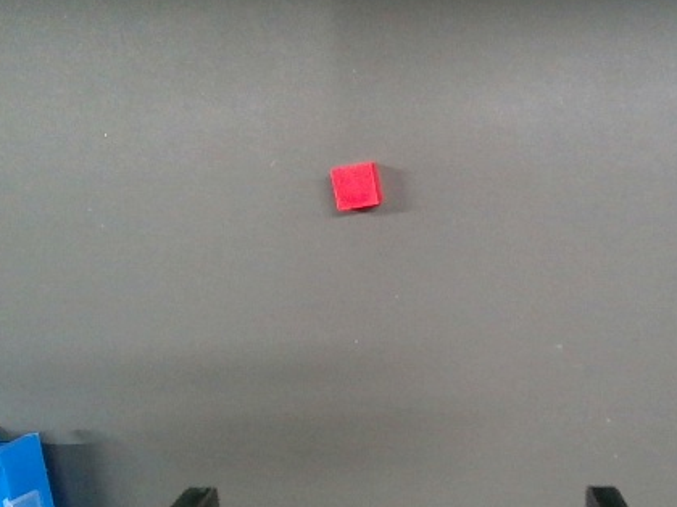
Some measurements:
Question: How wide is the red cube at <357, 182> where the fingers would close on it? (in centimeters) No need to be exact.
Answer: 4 cm

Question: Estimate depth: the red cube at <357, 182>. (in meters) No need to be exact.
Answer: 0.55 m

